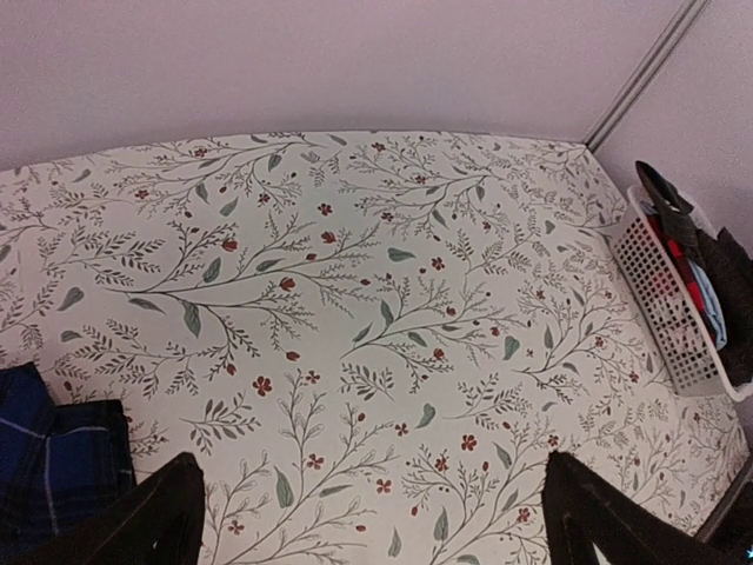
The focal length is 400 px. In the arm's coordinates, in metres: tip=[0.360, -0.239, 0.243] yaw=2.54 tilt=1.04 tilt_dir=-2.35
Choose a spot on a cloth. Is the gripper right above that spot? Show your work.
Cloth: pixel (68, 470)
Spot straight below the gripper: (291, 494)
Offset right in the picture ≈ -0.164 m
Offset up in the picture ≈ -0.012 m, after correcting for the viewing angle (in raw pixels, the point is above the landing spot)
Picture right, in the arm's axes = (cos(yaw), sin(yaw)) = (cos(2.54), sin(2.54)) = (-0.824, 0.566)
Picture up, in the arm's axes = (-sin(yaw), cos(yaw)) = (-0.566, -0.824)
Move = offset right × picture right + offset up × picture up = -0.164 × (-0.824, 0.566) + (-0.012) × (-0.566, -0.824) = (0.142, -0.083) m
Target = tip + move = (0.360, -0.239) + (0.142, -0.083) = (0.502, -0.322) m
Length of the move = √(0.142² + (-0.083)²) = 0.164 m
Lined up (within 0.02 m)? 0.164 ≥ 0.02, so no
